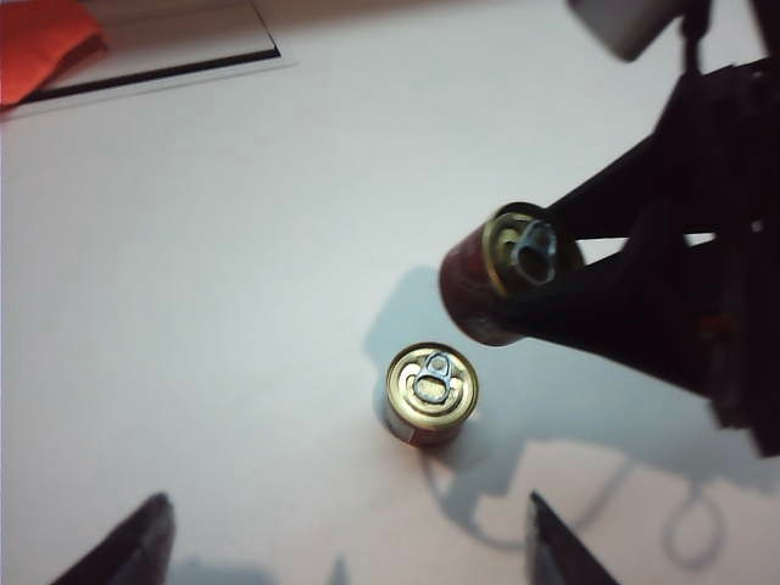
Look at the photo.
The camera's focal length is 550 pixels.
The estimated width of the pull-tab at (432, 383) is two centimetres.
